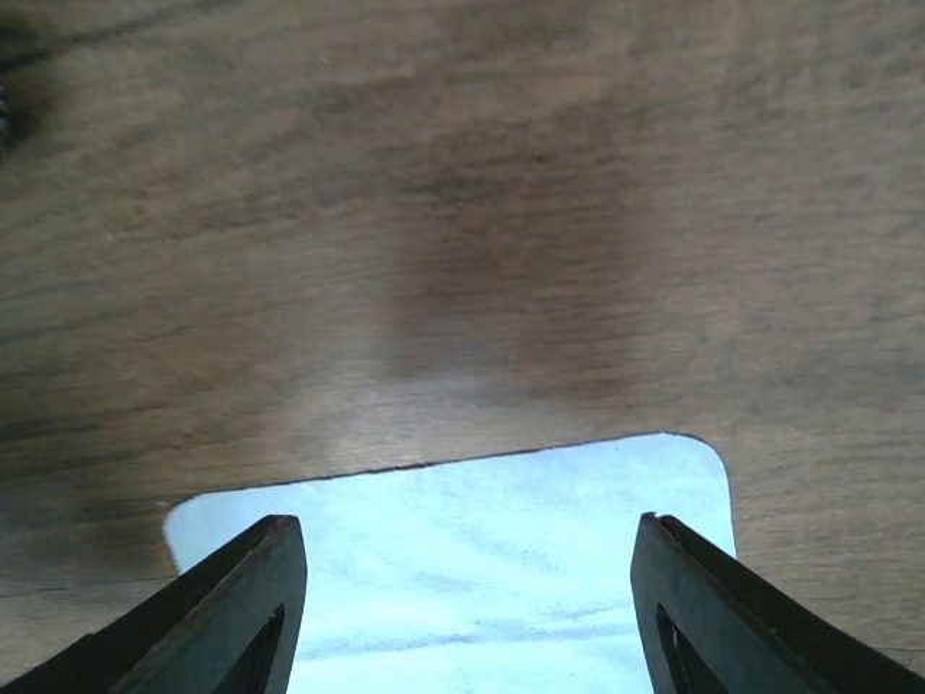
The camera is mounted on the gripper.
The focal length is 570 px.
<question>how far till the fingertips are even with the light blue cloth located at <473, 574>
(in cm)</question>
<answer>2.9 cm</answer>
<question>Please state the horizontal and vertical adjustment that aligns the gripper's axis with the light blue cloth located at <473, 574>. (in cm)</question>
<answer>0.1 cm to the right, then 3.7 cm down</answer>
